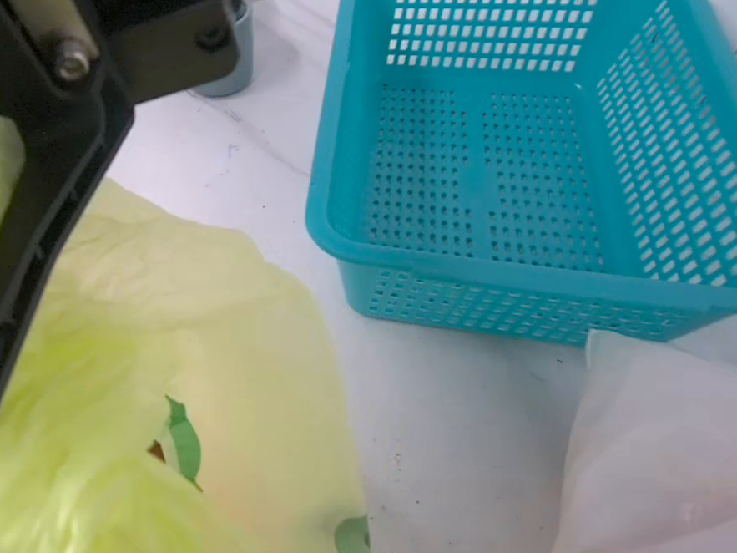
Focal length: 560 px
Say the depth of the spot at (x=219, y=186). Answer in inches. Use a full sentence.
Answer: The camera is separated from the spot at (x=219, y=186) by 19.7 inches.
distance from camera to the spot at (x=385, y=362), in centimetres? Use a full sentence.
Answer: The spot at (x=385, y=362) has a depth from the camera of 42.2 centimetres.
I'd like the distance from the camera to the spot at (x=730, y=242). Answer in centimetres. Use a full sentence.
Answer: Measured from the camera, the spot at (x=730, y=242) is 41.9 centimetres away.
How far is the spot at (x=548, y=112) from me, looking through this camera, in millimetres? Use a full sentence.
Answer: The spot at (x=548, y=112) has a depth from the camera of 600 millimetres.
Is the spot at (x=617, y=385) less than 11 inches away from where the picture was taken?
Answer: no
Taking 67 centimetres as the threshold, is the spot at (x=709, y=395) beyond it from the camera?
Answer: no
